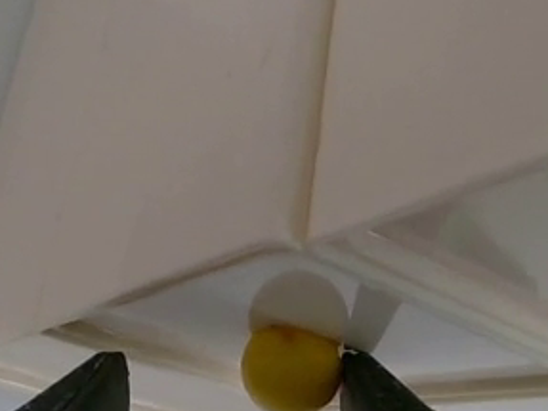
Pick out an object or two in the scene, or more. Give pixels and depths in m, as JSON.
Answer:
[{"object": "yellow knob", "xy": [291, 367], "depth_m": 0.133}]

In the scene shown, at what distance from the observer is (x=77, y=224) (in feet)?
0.48

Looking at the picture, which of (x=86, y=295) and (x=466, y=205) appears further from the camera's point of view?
(x=86, y=295)

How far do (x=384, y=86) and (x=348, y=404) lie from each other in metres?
0.06

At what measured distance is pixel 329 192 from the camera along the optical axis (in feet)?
0.29

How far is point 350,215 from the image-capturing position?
8.4 cm

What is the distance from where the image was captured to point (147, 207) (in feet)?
0.40

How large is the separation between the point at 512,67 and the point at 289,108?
3.3cm

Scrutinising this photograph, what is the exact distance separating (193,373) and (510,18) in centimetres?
11.6

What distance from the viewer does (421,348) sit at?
0.13 meters

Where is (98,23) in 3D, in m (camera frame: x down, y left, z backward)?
(-0.044, 0.043, -0.188)

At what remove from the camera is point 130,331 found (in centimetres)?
14.7

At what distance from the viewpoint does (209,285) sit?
11.2 centimetres

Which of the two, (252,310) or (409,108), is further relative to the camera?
(252,310)

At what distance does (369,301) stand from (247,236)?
0.081 feet

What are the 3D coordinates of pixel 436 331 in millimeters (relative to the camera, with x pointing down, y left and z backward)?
(21, -27, -121)

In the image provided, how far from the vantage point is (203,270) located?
10.3 cm

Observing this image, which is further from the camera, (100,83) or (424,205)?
(100,83)
